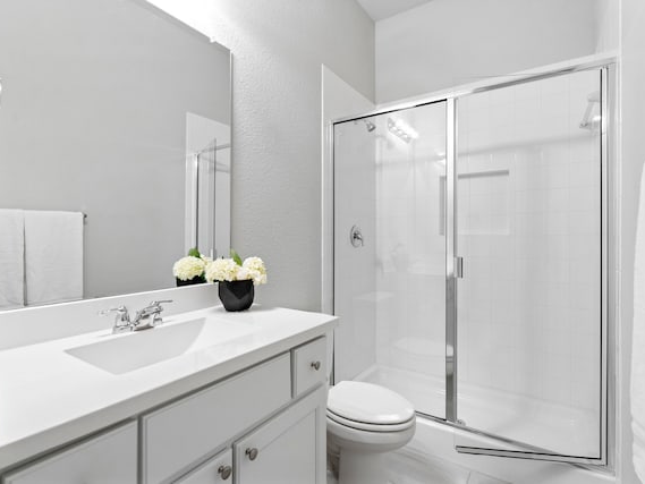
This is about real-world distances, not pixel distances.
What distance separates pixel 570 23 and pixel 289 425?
2.52m

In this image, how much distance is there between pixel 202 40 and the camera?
4.59ft

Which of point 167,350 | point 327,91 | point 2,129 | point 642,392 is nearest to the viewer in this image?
point 642,392

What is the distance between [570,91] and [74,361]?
1.99m

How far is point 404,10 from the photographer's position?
250 cm

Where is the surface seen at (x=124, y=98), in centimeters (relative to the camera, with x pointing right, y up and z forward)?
(-63, 46, 117)

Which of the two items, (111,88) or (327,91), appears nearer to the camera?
(111,88)

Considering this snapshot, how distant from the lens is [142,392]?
664 millimetres

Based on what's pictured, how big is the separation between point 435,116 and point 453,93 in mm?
189

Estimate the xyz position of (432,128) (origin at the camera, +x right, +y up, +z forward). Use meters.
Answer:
(0.64, 0.66, 2.06)

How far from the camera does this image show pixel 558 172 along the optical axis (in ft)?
5.29

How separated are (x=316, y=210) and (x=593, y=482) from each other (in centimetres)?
172

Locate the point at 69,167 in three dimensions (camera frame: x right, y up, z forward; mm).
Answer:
(-711, 211, 1038)

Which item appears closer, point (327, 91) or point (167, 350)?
point (167, 350)

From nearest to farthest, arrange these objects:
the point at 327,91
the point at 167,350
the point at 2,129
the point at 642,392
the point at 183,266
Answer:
1. the point at 642,392
2. the point at 2,129
3. the point at 167,350
4. the point at 183,266
5. the point at 327,91

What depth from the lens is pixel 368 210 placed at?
2362 millimetres

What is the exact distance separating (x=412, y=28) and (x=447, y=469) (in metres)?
2.71

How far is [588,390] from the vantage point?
58.9 inches

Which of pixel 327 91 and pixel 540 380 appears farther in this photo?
pixel 327 91

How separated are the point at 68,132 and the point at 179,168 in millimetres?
352

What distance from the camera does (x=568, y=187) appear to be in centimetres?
160

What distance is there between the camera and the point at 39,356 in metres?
0.85

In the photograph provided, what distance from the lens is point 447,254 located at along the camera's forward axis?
1.81m
